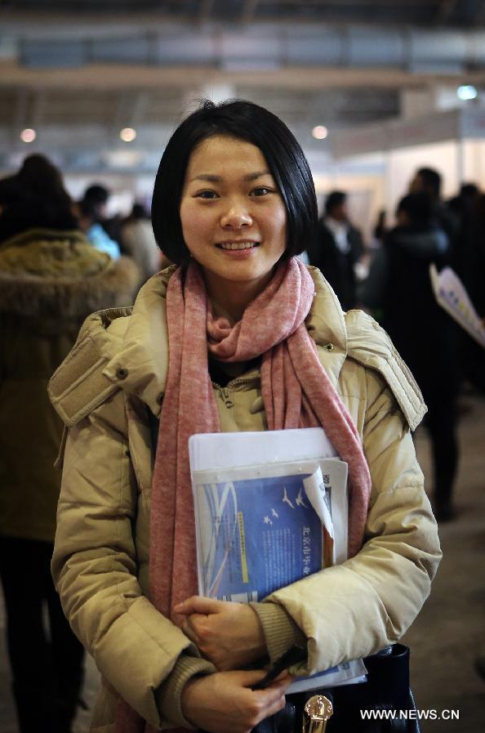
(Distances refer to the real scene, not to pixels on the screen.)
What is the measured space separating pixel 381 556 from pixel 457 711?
190cm

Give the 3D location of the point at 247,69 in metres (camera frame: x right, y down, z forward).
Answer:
(0.06, -3.34, 10.35)

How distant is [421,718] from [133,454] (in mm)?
1783

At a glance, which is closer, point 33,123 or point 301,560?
point 301,560

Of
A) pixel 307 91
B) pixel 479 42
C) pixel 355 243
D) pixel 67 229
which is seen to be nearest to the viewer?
pixel 67 229

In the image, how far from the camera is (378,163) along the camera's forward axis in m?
10.6

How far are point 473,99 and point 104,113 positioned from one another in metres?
10.1

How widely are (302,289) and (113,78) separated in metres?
10.5

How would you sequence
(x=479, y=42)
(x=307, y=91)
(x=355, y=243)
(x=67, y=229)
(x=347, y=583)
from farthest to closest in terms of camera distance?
1. (x=307, y=91)
2. (x=479, y=42)
3. (x=355, y=243)
4. (x=67, y=229)
5. (x=347, y=583)

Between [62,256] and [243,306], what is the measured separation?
1.26 meters

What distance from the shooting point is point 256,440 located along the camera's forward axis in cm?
136

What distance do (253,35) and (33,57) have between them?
240cm

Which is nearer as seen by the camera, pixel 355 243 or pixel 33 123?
pixel 355 243

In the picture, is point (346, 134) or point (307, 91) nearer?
point (346, 134)

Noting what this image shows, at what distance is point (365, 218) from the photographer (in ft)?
43.2

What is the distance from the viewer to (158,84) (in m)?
12.0

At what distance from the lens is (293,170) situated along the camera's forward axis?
1485 mm

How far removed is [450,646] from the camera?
3.53m

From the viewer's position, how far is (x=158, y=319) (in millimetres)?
1515

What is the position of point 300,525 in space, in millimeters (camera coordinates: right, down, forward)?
(86, 237, 1370)

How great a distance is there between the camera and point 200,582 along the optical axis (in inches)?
53.1

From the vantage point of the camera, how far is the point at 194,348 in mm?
1457

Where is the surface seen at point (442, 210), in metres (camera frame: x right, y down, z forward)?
(1.21, -0.94, 5.57)
